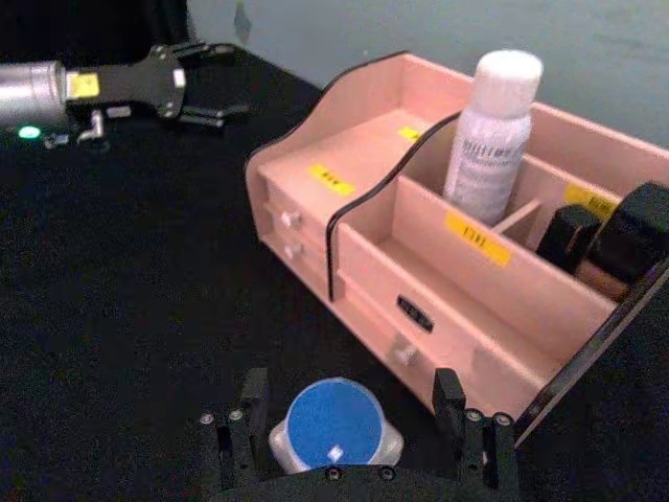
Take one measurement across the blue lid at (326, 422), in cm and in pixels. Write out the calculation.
True size ≈ 5.2 cm
Opposite edges: (287, 426), (382, 418)
Apparent size = √((382 - 287)² + (426 - 418)²) = 95 px
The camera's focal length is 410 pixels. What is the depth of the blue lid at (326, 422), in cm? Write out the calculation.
Depth = focal length · true size / apparent size = 410 · 5.2 / 95 = 22.4 cm
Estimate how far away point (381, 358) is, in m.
0.308
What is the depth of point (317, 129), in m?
0.373
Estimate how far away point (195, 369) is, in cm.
30.9
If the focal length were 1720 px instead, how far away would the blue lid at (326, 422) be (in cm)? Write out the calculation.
Depth = focal length · true size / apparent size = 1720 · 5.2 / 95 = 94.1 cm
